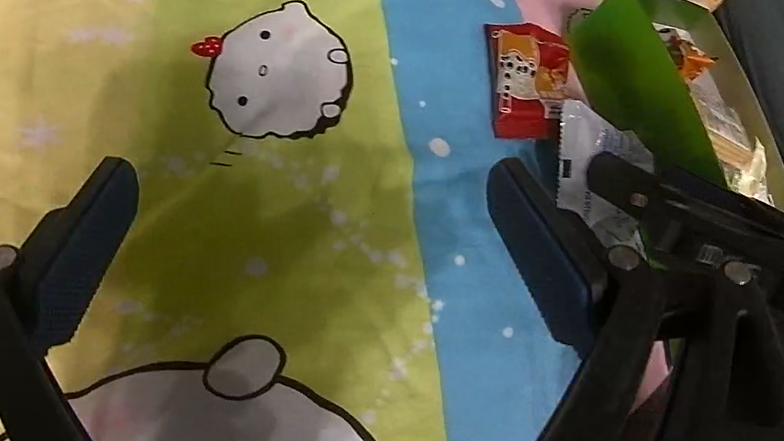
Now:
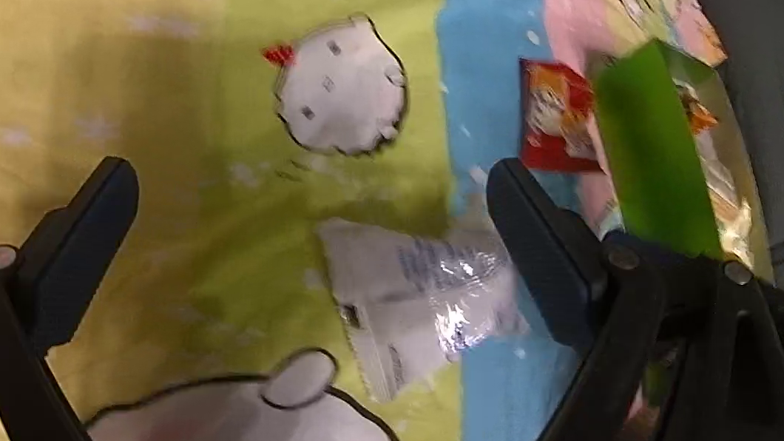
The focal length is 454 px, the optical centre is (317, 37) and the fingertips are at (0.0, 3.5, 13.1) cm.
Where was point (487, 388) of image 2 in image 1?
[470, 374]
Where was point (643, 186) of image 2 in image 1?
[637, 140]
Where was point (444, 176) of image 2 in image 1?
[398, 151]
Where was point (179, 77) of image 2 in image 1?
[112, 80]
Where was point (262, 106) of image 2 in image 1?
[195, 99]
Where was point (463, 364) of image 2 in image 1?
[439, 349]
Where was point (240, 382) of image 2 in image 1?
[178, 370]
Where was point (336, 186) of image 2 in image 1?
[272, 169]
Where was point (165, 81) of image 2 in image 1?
[99, 85]
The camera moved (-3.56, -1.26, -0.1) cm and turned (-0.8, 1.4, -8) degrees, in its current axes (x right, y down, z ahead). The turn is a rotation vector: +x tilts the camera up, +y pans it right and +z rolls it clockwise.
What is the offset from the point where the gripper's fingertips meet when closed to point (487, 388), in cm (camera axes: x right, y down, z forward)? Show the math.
Same point in image 1: (470, 374)
Lens distortion: too large to triangulate
Estimated depth ~ 14.6 cm
Right of the camera ~ 7.6 cm
Down from the camera ~ 15.6 cm
From the fingertips = (right, down, depth) - fingertips = (7.6, 15.6, 14.6) - (0.0, 3.5, 13.1) = (7.6, 12.1, 1.5) cm
Between the fingers? no
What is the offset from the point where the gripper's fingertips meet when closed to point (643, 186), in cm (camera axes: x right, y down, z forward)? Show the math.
Same point in image 1: (637, 140)
Lens distortion: too large to triangulate
Estimated depth ~ 23.8 cm
Right of the camera ~ 22.2 cm
Down from the camera ~ 10.2 cm
From the fingertips = (right, down, depth) - fingertips = (22.2, 10.2, 23.8) - (0.0, 3.5, 13.1) = (22.2, 6.7, 10.7) cm
Between the fingers? no
